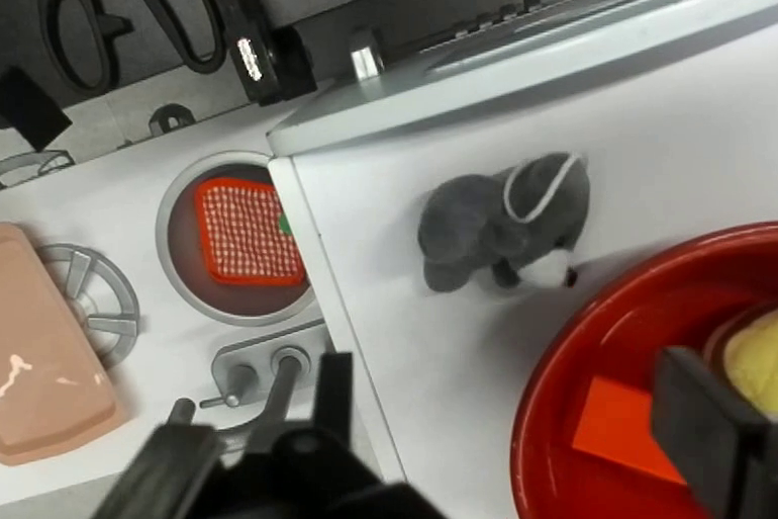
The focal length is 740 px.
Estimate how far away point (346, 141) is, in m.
0.271
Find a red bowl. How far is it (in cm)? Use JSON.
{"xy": [593, 506], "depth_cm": 30.3}
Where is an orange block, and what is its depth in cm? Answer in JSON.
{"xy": [615, 437], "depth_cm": 28.7}
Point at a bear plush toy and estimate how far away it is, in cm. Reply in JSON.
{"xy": [503, 220], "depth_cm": 25.5}
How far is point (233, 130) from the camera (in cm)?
65.6
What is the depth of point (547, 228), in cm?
26.1
